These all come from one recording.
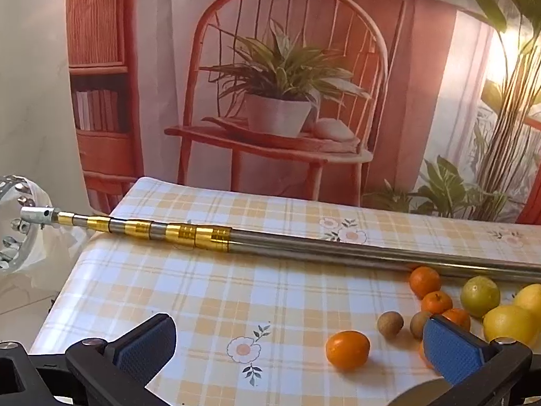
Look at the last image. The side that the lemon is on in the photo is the right.
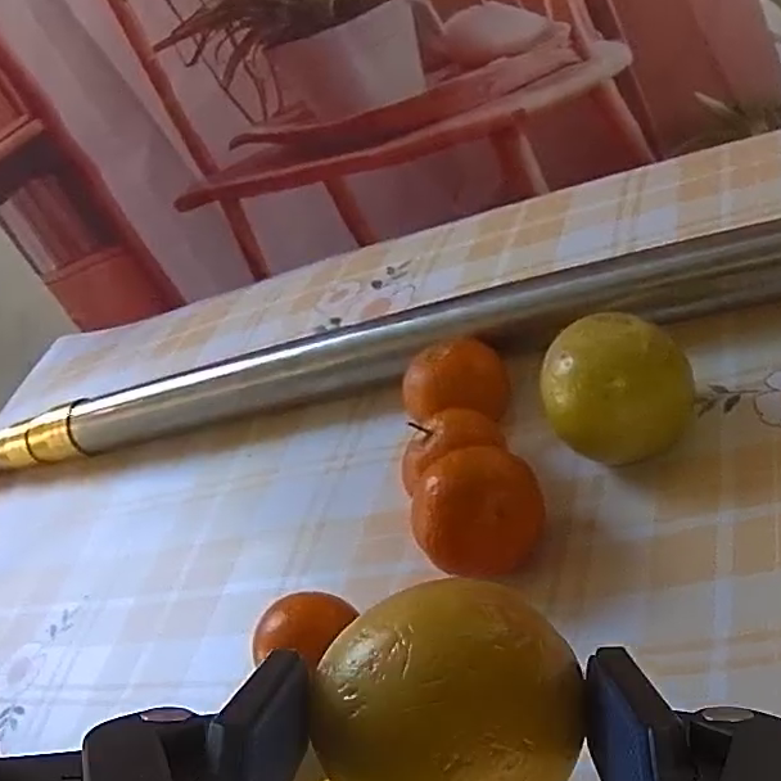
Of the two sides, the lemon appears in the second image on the right.
